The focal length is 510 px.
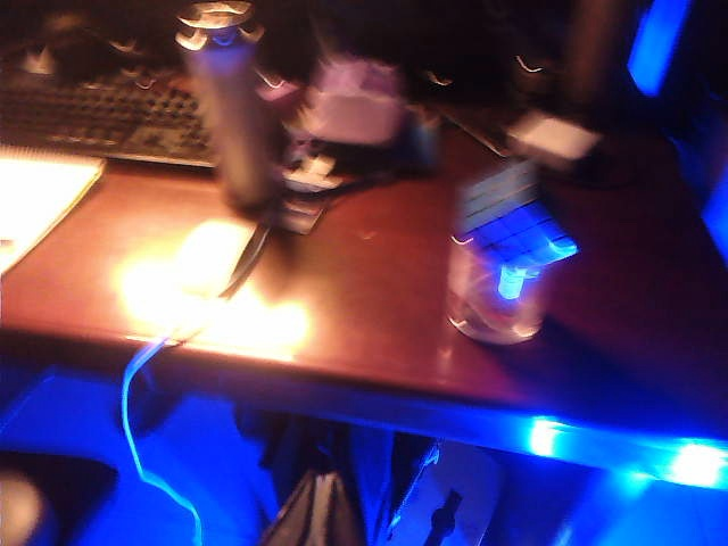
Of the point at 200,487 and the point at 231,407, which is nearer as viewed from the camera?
the point at 200,487

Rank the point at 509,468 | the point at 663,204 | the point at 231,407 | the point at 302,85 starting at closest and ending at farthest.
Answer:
the point at 663,204 < the point at 302,85 < the point at 509,468 < the point at 231,407

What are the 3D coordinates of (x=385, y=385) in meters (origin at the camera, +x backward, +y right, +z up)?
(-0.420, 0.009, -0.090)

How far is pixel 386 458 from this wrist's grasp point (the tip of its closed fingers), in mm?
821

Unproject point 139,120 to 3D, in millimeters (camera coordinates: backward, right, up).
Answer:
(-687, -310, 204)

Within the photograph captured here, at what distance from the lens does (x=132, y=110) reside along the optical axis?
69.8cm

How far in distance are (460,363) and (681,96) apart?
2.275 ft

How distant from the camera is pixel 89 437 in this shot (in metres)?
1.20

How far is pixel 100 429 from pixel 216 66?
40.73 inches

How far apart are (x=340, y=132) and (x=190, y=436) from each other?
87.1 centimetres

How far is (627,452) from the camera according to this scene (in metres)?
0.40

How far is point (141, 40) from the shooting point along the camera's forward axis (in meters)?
0.86

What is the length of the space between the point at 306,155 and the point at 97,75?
15.31 inches

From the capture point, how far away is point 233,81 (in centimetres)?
50.5

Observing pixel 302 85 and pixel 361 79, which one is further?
pixel 302 85

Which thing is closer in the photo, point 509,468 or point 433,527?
point 433,527

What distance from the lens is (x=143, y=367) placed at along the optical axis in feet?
1.50

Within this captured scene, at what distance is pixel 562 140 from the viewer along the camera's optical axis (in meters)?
0.65

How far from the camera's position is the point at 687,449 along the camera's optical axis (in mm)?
387

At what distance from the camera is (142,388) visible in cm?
47.6

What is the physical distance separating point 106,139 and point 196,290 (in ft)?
1.02

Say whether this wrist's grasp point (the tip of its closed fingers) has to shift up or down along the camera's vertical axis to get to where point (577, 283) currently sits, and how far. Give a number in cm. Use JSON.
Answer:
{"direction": "up", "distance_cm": 2.9}

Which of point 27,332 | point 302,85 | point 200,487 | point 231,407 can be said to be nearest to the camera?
point 27,332

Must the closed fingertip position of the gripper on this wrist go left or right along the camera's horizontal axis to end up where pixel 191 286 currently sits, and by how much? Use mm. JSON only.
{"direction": "left", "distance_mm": 162}

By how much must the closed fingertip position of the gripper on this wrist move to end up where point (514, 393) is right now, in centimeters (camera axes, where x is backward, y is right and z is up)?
(-31.8, 12.2, -5.7)

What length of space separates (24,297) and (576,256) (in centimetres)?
53.8

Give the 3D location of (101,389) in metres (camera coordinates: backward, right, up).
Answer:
(-1.293, -0.677, -0.287)
